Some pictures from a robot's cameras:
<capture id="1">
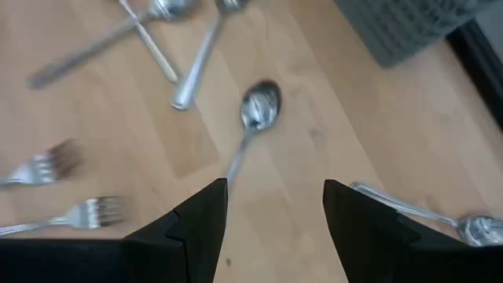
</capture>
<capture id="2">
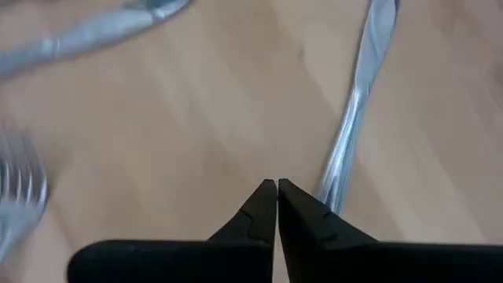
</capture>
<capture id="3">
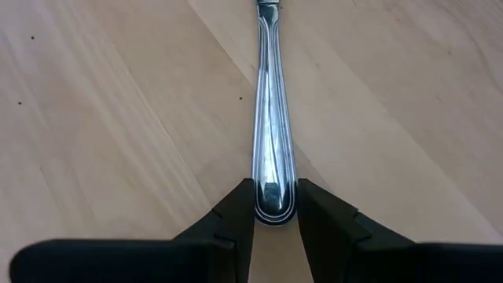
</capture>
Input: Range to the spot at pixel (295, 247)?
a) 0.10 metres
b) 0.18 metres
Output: a) 0.10 metres
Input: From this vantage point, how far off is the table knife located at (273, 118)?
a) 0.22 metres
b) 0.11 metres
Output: b) 0.11 metres
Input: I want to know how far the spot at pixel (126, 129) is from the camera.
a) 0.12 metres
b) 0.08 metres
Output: a) 0.12 metres
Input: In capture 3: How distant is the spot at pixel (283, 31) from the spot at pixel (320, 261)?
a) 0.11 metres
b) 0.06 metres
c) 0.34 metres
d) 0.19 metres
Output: a) 0.11 metres
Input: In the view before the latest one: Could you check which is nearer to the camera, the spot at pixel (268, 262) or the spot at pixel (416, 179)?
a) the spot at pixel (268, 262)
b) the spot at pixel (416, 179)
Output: a) the spot at pixel (268, 262)
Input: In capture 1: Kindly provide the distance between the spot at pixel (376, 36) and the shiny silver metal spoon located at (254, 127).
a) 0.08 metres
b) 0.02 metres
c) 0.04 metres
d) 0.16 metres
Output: d) 0.16 metres
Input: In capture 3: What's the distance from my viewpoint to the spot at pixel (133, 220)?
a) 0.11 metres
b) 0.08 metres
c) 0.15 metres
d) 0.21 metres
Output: a) 0.11 metres
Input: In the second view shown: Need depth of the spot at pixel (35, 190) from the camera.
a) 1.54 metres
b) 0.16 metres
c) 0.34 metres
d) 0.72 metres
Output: b) 0.16 metres
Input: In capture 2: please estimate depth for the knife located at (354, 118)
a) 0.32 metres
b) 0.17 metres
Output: b) 0.17 metres
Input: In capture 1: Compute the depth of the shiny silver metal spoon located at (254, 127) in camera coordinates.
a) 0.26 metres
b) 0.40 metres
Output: a) 0.26 metres
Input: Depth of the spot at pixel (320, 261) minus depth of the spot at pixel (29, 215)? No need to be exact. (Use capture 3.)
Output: -0.03 metres
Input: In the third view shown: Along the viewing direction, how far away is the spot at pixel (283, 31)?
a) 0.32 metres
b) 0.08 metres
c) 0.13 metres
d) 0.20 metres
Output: c) 0.13 metres
